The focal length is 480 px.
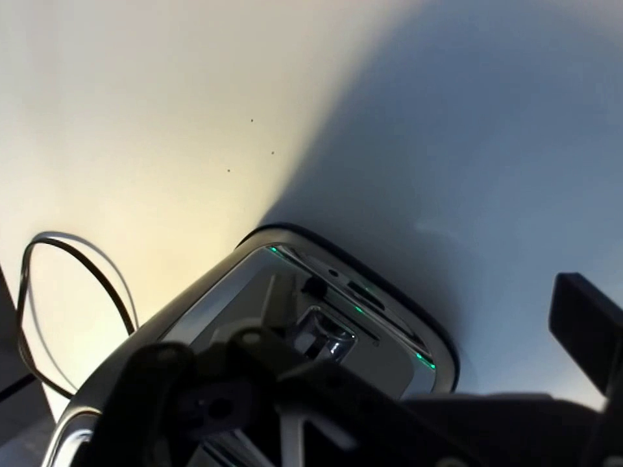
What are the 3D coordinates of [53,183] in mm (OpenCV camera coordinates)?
(-243, -47, 465)

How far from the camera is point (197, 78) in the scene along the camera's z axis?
349 mm

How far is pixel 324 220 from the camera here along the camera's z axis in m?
0.339

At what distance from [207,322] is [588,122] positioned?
0.229 m

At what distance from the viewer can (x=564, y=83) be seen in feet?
0.794

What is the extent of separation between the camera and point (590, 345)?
0.436ft

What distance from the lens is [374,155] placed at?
1.001 feet

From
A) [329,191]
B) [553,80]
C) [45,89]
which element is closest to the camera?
[553,80]

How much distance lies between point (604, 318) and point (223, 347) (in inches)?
3.99

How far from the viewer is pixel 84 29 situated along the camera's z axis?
1.256 ft

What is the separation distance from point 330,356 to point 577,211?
0.161 meters

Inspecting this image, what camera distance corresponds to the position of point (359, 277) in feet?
1.048

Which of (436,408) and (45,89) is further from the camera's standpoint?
(45,89)

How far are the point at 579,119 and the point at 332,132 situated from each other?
0.145 meters

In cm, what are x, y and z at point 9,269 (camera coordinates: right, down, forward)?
(-34.0, 4.1, 55.7)

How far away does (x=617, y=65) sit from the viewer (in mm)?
228

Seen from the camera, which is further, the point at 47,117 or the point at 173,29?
the point at 47,117

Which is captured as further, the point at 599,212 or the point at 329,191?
the point at 329,191

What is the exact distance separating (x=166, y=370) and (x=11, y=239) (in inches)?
20.48

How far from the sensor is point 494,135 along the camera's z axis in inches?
10.48

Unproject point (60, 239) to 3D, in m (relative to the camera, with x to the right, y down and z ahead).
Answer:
(-0.251, 0.006, 0.492)

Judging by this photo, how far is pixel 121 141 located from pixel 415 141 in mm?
250

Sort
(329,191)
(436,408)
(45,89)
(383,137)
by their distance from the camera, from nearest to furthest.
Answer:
(436,408) → (383,137) → (329,191) → (45,89)
